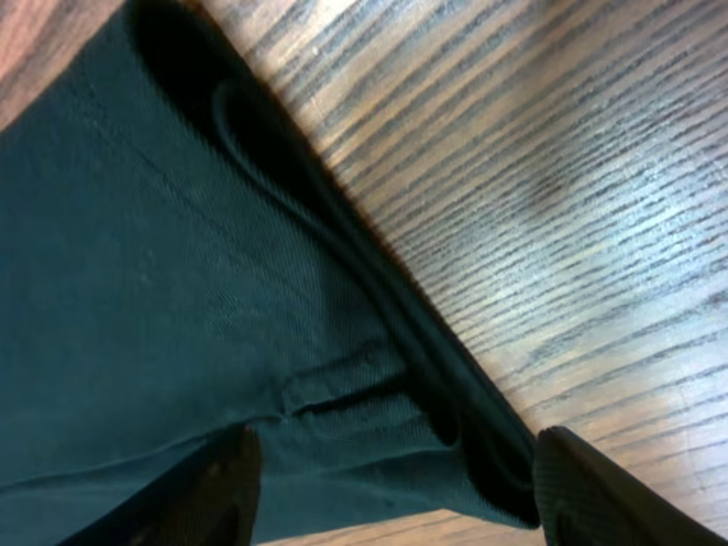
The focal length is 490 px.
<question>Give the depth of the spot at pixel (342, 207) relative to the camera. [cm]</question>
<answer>Roughly 12.1 centimeters</answer>
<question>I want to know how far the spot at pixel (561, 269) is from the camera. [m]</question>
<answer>Roughly 0.116 meters</answer>
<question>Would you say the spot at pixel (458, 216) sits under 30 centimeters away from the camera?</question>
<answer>Yes</answer>
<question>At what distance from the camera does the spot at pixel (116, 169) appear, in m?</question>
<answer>Roughly 0.121 meters</answer>
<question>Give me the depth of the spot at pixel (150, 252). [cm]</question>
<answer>Roughly 13.6 centimeters</answer>
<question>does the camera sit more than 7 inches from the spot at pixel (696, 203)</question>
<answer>No</answer>
